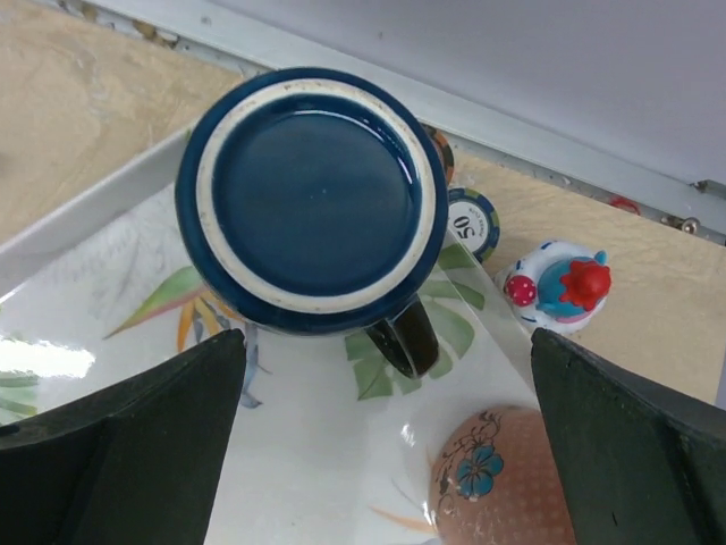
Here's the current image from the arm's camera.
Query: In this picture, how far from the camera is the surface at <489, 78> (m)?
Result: 0.246m
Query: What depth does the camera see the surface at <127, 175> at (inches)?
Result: 8.2in
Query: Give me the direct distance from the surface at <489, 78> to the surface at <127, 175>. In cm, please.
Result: 17.5cm
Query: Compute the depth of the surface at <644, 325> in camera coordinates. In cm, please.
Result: 26.1cm
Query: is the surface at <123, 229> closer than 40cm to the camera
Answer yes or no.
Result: Yes
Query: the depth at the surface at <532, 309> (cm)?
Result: 19.6cm
